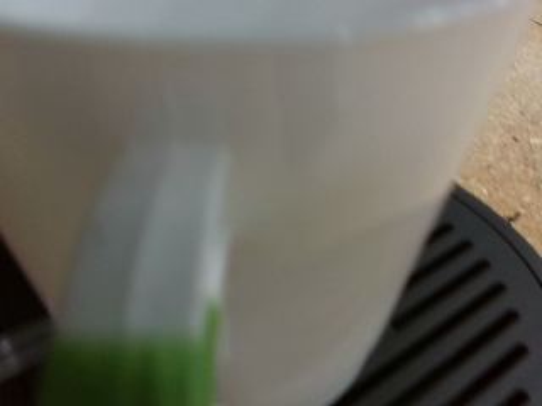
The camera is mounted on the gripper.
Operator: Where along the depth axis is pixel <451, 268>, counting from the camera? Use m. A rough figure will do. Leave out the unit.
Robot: 0.12
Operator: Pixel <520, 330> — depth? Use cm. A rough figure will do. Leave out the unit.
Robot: 11
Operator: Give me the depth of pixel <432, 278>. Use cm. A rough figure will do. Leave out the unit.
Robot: 12
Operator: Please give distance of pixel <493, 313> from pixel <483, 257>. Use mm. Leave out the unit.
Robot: 16
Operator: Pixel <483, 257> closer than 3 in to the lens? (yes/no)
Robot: No
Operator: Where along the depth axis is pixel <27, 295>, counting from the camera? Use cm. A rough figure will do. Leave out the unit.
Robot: 11
